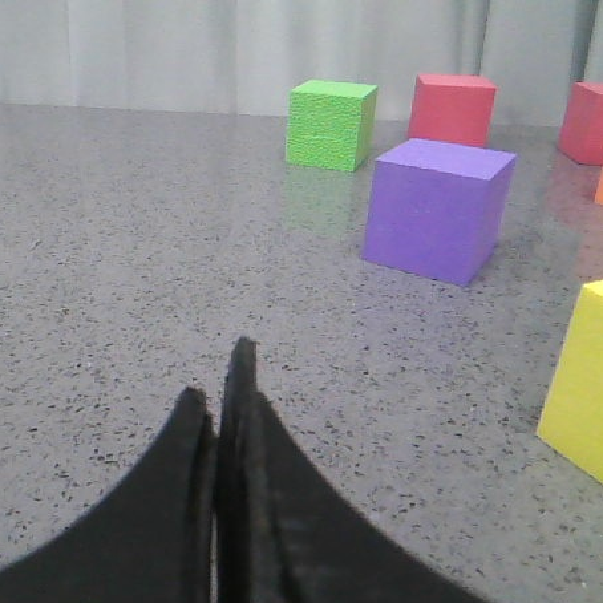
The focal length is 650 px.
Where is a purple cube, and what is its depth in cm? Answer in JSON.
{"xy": [438, 193], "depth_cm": 33.7}
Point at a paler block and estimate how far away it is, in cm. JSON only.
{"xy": [330, 113], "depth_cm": 52.3}
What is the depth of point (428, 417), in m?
0.246
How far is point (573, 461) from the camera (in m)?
0.226
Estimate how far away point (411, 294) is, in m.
0.338
